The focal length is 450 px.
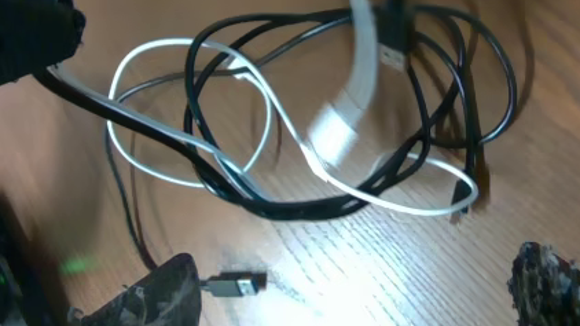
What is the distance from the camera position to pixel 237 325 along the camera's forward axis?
1.099 ft

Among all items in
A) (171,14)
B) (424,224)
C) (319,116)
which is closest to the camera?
(424,224)

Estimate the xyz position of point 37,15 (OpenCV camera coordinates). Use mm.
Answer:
(-61, -36, 114)

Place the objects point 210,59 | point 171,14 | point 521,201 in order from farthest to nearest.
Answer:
point 171,14 > point 210,59 > point 521,201

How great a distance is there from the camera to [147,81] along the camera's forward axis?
398mm

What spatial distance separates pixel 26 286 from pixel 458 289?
1.264 ft

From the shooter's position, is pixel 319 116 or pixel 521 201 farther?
pixel 319 116

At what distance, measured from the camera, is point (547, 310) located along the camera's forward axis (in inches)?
3.19

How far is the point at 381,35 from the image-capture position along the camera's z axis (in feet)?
0.943

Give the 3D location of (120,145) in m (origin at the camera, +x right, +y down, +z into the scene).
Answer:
(-0.146, -0.016, 0.409)

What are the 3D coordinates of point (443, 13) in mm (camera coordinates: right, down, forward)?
(97, -94, 266)

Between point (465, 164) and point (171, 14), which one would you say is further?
point (171, 14)

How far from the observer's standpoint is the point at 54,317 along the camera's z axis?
43.5 cm

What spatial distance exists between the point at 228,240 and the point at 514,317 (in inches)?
7.88

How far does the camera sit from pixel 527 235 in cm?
23.7

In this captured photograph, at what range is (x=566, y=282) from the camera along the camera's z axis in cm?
7.4

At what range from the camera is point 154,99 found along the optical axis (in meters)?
0.392

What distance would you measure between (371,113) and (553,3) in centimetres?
12.6

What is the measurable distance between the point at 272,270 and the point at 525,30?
227 millimetres

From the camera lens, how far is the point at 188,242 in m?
0.363

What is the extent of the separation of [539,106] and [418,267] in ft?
0.388

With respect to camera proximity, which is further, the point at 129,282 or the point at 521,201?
the point at 129,282

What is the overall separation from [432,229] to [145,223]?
23.9 centimetres
